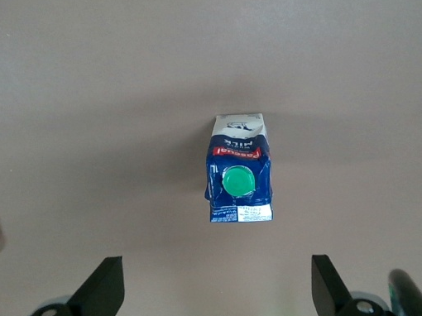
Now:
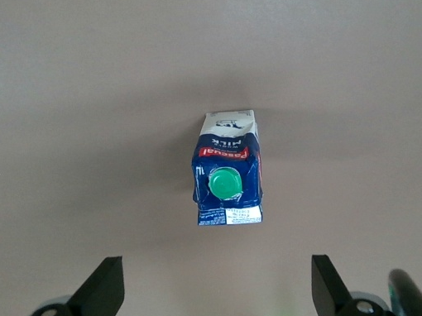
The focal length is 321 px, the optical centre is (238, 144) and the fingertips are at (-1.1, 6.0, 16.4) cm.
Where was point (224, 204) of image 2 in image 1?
[237, 201]
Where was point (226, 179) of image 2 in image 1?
[239, 177]
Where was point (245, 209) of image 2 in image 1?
[256, 207]
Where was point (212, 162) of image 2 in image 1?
[225, 161]
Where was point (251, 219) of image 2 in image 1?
[262, 217]
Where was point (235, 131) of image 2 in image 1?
[246, 132]
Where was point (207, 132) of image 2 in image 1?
[219, 133]
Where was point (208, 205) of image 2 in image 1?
[221, 202]
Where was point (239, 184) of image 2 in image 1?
[252, 182]
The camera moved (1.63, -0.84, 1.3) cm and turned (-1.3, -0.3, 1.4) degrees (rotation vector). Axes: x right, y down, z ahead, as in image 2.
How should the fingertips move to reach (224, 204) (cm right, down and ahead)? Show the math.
Same point in image 1: (237, 201)
Lens distortion: small
Corrected for the turn = (237, 201) rotated by (1.3, 0.3, -1.4) degrees = (240, 194)
Disparity in x = 240 - 224 = 16 px
Pixels from centre = 240 - 238 = 2 px
Depth = (focal length · move right - pixels from centre · move ahead) / disparity = (321 · 1.63 - 2 · 1.3) / 16 = (523.23 - 2.6) / 16 = 520.63 / 16 = 32.5 cm
Right of the camera = (x - centre x) · depth / focal length = (224 - 238) · 32.5 / 321 = -1.4 cm
Down from the camera = (y - centre y) · depth / focal length = (204 - 144) · 32.5 / 321 = 6.1 cm
From the fingertips = (right, down, depth) - fingertips = (-1.4, 6.1, 32.5) - (-1.1, 6.0, 16.4) = (-0.3, 0.1, 16.1) cm
If I closed now, would that point be between the fingertips? no
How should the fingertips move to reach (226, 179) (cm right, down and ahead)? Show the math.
Same point in image 1: (239, 177)
Lens distortion: small, but the shift is too small to rely on once the turn is undone
Depth ≈ 31.9 cm
Right of the camera = (x - centre x) · depth / focal length = (226 - 238) · 31.9 / 321 = -1.2 cm
Down from the camera = (y - centre y) · depth / focal length = (179 - 144) · 31.9 / 321 = 3.5 cm
From the fingertips = (right, down, depth) - fingertips = (-1.2, 3.5, 31.9) - (-1.1, 6.0, 16.4) = (-0.1, -2.5, 15.5) cm
If I closed now, would that point be between the fingertips? no
